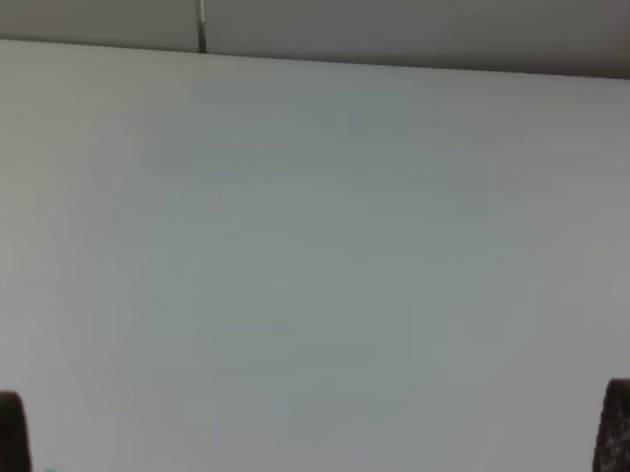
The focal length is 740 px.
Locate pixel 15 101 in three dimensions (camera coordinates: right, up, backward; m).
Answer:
(-0.240, 0.108, -0.598)

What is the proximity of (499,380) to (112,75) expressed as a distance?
40.4cm

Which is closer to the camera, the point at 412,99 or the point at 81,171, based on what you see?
the point at 81,171

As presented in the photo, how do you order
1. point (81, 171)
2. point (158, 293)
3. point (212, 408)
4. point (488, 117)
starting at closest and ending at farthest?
point (212, 408)
point (158, 293)
point (81, 171)
point (488, 117)

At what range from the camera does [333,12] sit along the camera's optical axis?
68.2 cm

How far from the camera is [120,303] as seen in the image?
463 mm

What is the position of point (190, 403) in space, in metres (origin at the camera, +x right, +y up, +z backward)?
(-0.070, -0.094, -0.417)

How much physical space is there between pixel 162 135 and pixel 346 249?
7.09 inches

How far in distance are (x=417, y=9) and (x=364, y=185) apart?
8.47 inches

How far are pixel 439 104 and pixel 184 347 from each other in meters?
0.317

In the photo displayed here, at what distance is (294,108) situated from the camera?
2.026ft

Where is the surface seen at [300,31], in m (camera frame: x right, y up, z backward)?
(-0.013, 0.189, -0.694)

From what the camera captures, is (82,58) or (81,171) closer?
(81,171)

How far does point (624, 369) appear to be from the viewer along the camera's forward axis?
0.457 metres

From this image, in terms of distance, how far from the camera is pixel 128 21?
0.686 m

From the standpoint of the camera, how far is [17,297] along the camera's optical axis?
1.508 ft

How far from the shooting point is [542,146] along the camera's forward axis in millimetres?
603

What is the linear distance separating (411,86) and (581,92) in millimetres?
147

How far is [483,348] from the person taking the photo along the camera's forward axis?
45.9 centimetres

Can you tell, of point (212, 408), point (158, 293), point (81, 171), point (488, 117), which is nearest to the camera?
point (212, 408)

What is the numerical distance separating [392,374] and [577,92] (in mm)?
349

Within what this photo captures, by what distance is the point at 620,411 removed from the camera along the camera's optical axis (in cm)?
10.9

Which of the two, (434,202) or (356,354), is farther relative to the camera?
(434,202)
